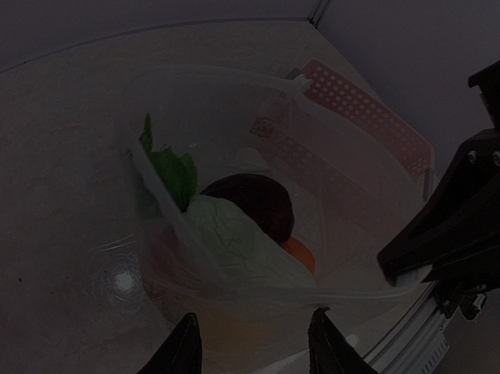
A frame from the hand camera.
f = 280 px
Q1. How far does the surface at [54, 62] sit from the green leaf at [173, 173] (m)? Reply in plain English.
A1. Around 0.473m.

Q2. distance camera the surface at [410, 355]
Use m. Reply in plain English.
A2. It's roughly 0.327m from the lens.

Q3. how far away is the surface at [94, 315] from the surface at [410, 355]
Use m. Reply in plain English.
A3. About 0.448m.

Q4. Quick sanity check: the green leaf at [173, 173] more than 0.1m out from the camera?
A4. Yes.

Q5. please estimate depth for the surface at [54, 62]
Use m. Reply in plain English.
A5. About 0.392m from the camera.

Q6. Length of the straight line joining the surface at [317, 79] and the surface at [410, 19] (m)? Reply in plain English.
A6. Approximately 0.344m.

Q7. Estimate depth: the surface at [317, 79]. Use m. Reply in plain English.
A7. 0.470m or so.

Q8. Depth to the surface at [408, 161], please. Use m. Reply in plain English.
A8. Roughly 0.483m from the viewpoint.

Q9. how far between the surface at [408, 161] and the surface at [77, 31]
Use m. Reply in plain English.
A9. Around 0.722m, point to point.

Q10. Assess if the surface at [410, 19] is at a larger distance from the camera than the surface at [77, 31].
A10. Yes.

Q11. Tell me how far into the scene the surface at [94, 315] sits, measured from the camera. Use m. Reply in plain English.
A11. The depth is 0.255m.

